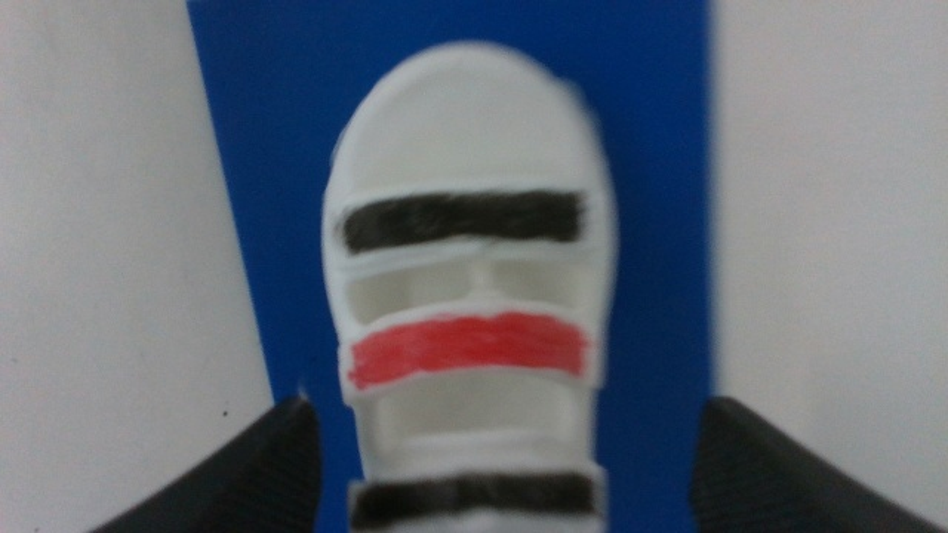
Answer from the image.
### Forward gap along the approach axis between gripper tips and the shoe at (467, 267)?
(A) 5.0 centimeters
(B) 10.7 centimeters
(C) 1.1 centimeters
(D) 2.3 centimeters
C

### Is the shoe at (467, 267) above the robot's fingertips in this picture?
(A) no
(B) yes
B

